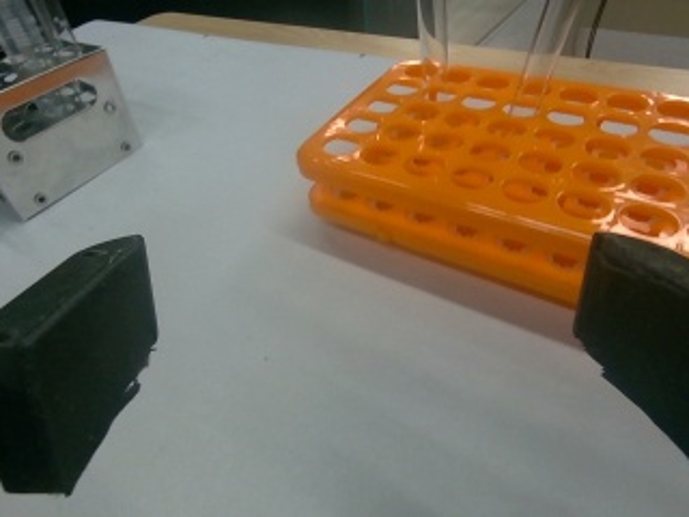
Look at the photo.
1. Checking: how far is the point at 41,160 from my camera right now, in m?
That's 0.288 meters.
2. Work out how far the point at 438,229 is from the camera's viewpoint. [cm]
That's 22.3 centimeters.
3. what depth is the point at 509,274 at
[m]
Maybe 0.208 meters.
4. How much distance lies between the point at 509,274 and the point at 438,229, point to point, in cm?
roughly 3.8 centimeters
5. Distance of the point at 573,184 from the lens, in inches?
Its depth is about 7.7 inches.
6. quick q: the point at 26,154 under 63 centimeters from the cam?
Yes
